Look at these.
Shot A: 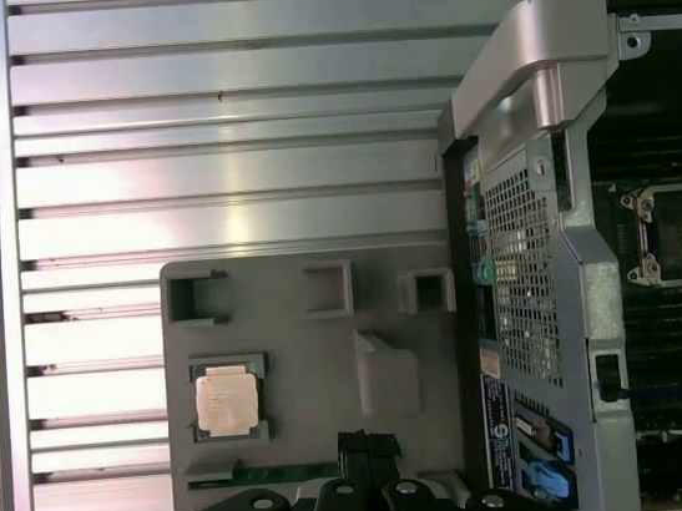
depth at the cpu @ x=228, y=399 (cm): 34.5
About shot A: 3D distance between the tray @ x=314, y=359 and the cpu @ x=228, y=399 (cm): 6.7
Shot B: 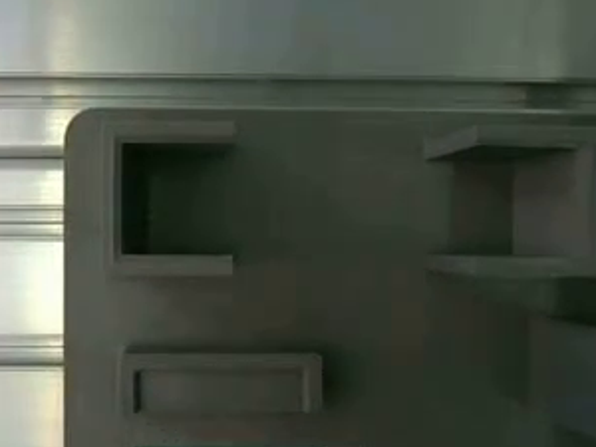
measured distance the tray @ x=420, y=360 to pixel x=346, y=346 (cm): 2.3
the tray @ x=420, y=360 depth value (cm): 24.3
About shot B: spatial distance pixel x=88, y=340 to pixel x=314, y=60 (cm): 10.9
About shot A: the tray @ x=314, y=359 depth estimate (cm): 36.4
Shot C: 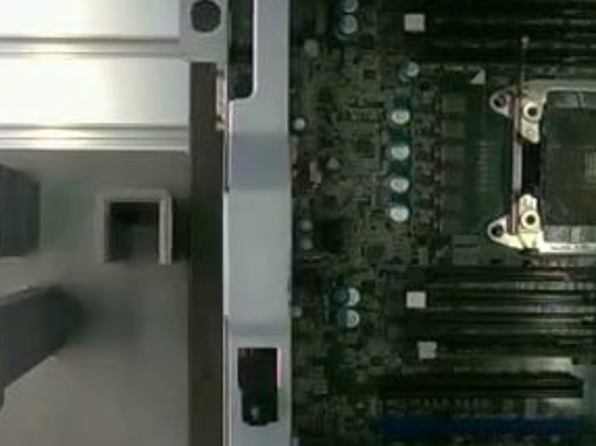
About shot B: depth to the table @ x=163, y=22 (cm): 23.7
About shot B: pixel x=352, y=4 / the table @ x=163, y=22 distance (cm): 5.8
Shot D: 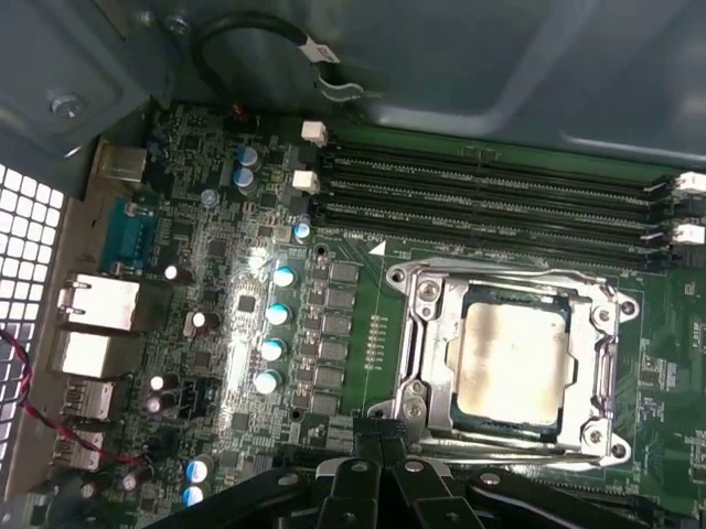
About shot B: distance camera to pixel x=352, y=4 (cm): 24.6
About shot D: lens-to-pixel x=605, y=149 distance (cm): 18.1
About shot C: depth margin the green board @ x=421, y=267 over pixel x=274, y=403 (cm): 15.4
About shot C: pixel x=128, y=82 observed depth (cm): 37.0
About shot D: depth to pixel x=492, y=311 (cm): 17.0
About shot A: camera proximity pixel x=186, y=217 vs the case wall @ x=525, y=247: case wall @ x=525, y=247
